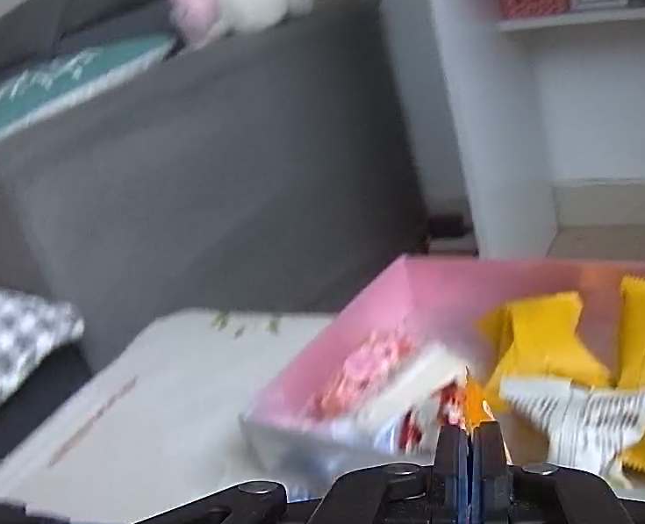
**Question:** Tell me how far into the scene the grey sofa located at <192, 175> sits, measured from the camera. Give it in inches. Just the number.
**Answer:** 31.0

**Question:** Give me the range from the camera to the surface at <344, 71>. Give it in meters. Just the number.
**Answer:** 1.051

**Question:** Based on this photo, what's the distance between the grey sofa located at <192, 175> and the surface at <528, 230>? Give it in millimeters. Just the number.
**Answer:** 592

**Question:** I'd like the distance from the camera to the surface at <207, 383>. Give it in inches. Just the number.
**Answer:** 19.5

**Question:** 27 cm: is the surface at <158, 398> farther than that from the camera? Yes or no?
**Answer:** Yes.

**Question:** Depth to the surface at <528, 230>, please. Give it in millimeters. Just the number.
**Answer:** 1082

